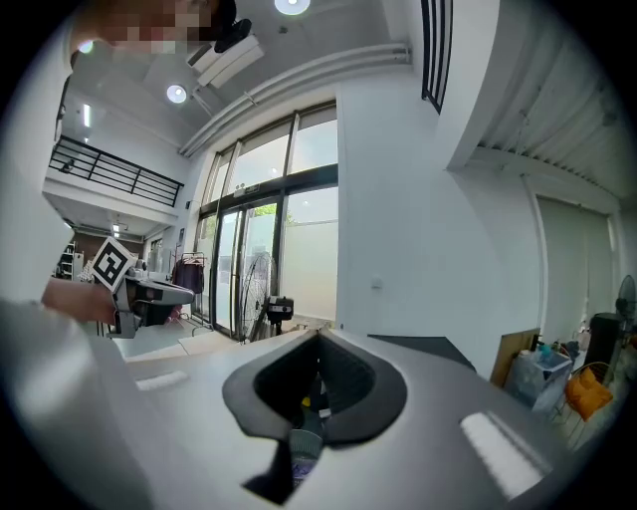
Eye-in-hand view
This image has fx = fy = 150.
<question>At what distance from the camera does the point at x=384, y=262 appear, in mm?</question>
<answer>Around 1288 mm.</answer>
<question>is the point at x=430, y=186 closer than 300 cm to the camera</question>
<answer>Yes</answer>
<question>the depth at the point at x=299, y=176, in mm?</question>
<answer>Roughly 1990 mm from the viewpoint.</answer>
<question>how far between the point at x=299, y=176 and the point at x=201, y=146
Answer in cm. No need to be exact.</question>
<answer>Straight line: 345 cm.</answer>
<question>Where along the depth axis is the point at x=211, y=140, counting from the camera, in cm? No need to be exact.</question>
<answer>281 cm from the camera.</answer>
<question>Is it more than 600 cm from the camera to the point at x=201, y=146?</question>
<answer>No</answer>
